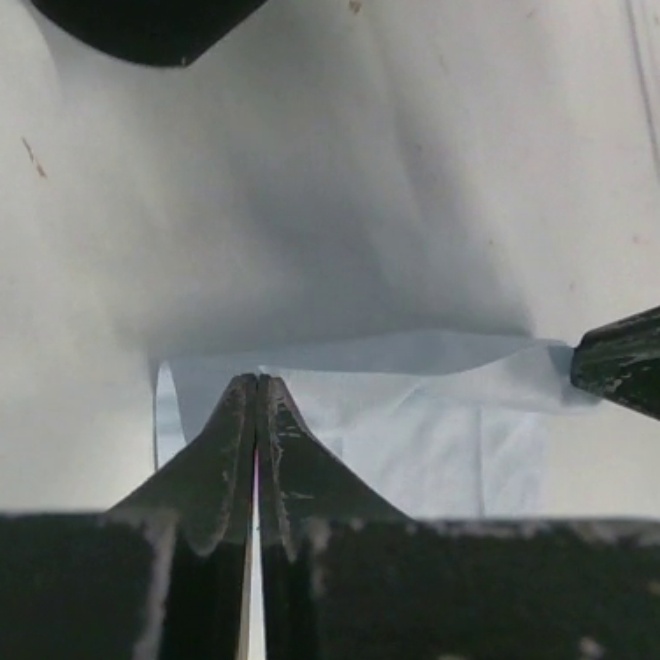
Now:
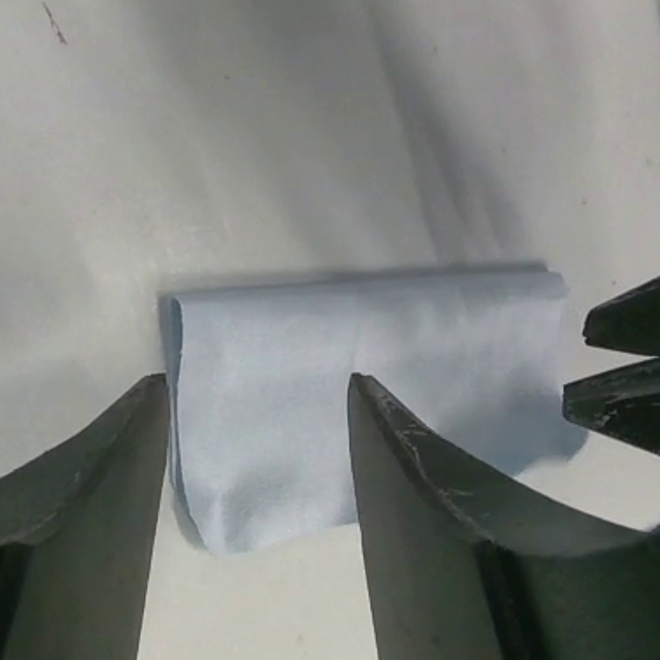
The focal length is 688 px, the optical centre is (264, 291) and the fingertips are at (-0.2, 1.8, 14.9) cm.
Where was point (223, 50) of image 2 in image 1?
[208, 168]
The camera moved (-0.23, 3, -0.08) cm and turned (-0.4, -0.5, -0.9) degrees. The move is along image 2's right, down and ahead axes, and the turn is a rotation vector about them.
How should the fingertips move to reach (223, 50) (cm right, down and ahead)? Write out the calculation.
Match in image 1: (208, 168)
Lens distortion: small
Without the rotation = (208, 168) rotated by (0.4, 0.5, 0.9) degrees = (216, 162)
Disparity in y = 162 - 50 = 112 px
Pixels from centre = 162 - 291 = -129 px
Depth = (focal length * move down - pixels from centre * move ahead) / disparity = (688 * 3 - (-129) * (-0.08)) / 112 = (2064 - 10.32) / 112 = 2053.68 / 112 = 18.3 cm
Right of the camera = (x - centre x) * depth / focal length = (223 - 264) * 18.3 / 688 = -1.1 cm
Down from the camera = (y - centre y) * depth / focal length = (50 - 291) * 18.3 / 688 = -6.4 cm
From the fingertips = (right, down, depth) - fingertips = (-1.1, -6.4, 18.3) - (-0.2, 1.8, 14.9) = (-0.9, -8.2, 3.4) cm
Would closing now pinch that exact spot? no
